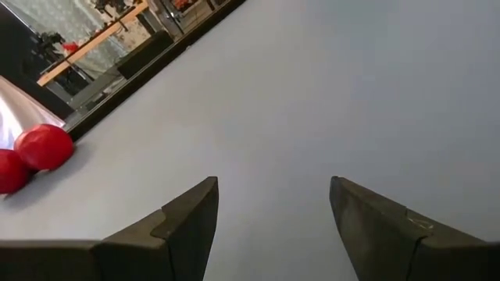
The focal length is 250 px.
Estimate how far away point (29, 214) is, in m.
0.328
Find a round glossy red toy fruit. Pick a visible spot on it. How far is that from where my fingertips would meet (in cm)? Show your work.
Where the fingertips would meet: pixel (275, 187), depth ≈ 11.0 cm
Round glossy red toy fruit: pixel (44, 148), depth ≈ 36.2 cm
Ahead = object depth − fingertip depth = 36.2 − 11.0 = 25.2 cm
Right of the fingertips ≈ -31.1 cm
Down from the fingertips ≈ -1.2 cm
Total distance = √(ahead² + right² + down²) = √(25.2² + (-31.1)² + (-1.2)²) = 40.0 cm
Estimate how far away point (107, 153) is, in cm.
33.0
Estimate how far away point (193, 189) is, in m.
0.092
